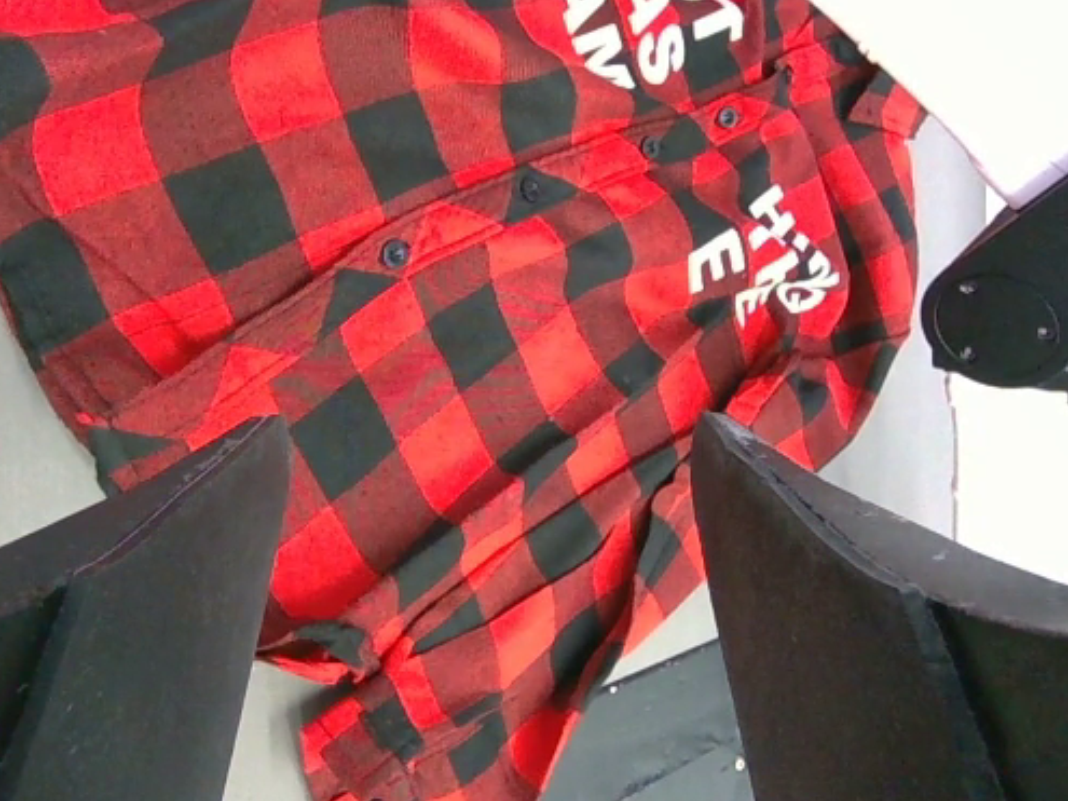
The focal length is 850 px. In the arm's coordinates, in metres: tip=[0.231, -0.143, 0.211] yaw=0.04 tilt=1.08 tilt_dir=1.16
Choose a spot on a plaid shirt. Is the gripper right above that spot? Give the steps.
Plaid shirt: pixel (389, 132)
Where the gripper would land: (164, 403)
Error right in the picture ≈ 0.097 m
Error up in the picture ≈ 0.113 m
Picture right, in the arm's axes = (cos(yaw), sin(yaw)) = (cos(0.04), sin(0.04)) = (0.999, 0.040)
Picture up, in the arm's axes = (-sin(yaw), cos(yaw)) = (-0.040, 0.999)
Move = error right × picture right + error up × picture up = 0.097 × (0.999, 0.040) + 0.113 × (-0.040, 0.999) = (0.092, 0.117) m
New position = tip + move = (0.231, -0.143) + (0.092, 0.117) = (0.323, -0.026) m
Distance to move = √(0.092² + 0.117²) = 0.149 m
Lined up (within 0.02 m)? 0.149 ≥ 0.02, so no
